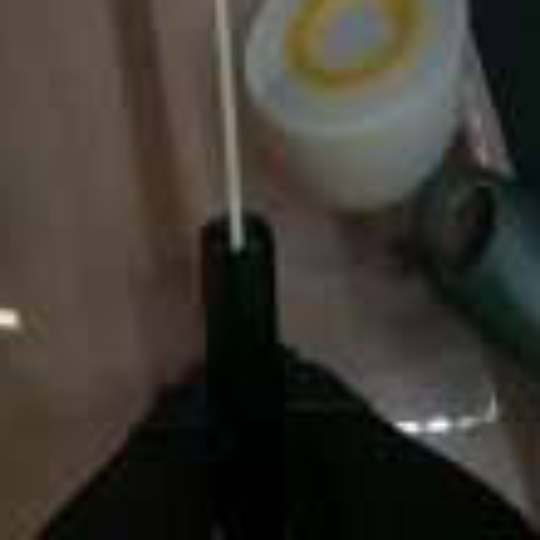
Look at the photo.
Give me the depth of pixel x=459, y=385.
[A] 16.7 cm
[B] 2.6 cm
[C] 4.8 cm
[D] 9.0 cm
[A]
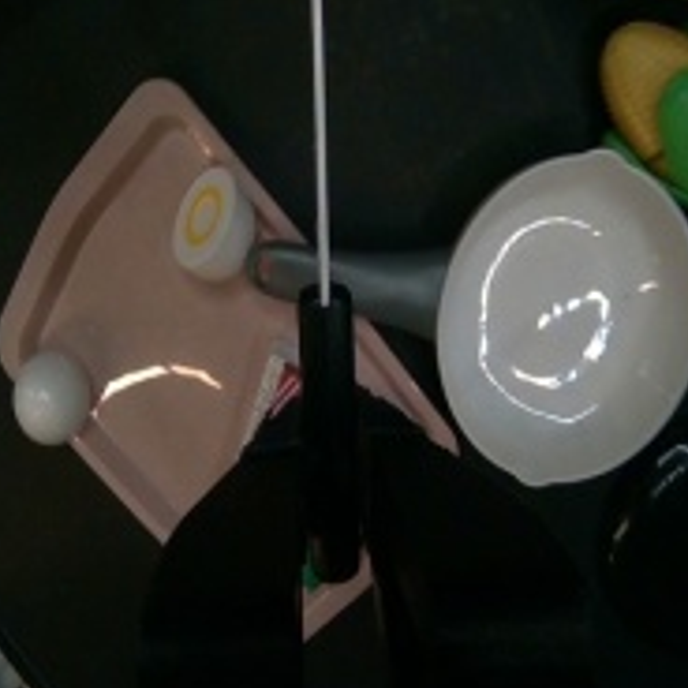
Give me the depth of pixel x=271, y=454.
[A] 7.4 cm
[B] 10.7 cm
[B]
